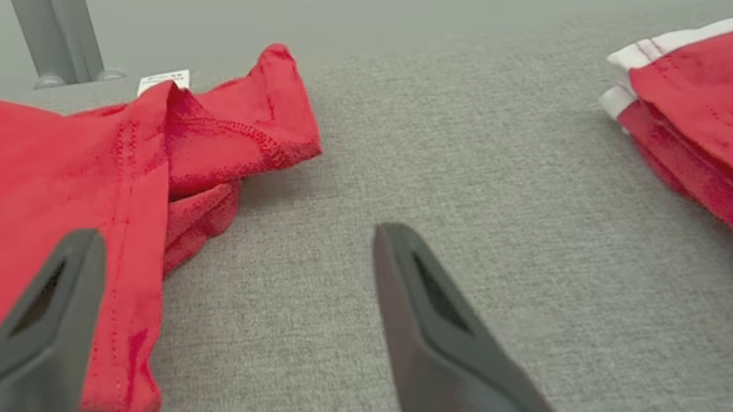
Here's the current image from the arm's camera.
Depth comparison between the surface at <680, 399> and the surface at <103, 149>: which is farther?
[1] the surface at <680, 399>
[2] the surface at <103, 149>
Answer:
[2] the surface at <103, 149>
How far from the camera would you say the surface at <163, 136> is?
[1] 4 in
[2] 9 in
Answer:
[2] 9 in
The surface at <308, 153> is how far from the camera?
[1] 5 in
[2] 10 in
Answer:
[2] 10 in
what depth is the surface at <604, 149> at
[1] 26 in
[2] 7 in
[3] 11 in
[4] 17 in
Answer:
[3] 11 in
